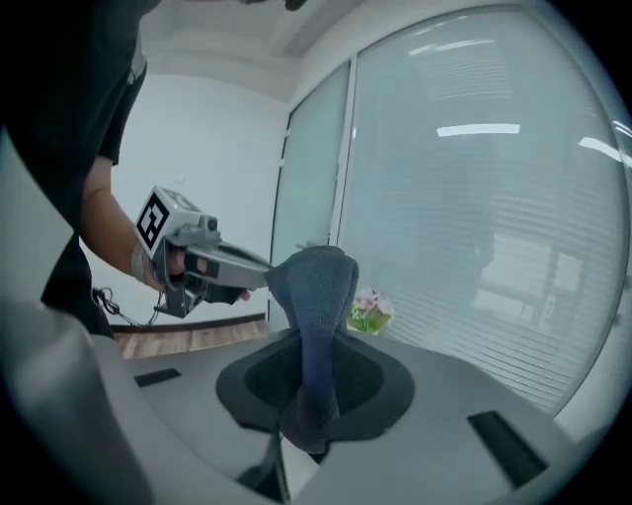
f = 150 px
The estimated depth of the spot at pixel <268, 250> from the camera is 147.7 centimeters.
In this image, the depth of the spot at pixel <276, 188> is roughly 138.2 centimeters.
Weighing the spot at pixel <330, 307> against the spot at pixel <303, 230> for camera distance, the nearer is the spot at pixel <330, 307>.
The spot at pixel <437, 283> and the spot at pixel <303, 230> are 79.7 centimeters apart.
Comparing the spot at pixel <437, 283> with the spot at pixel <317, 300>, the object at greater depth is the spot at pixel <437, 283>.
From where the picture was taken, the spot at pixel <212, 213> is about 112.4 centimeters away.
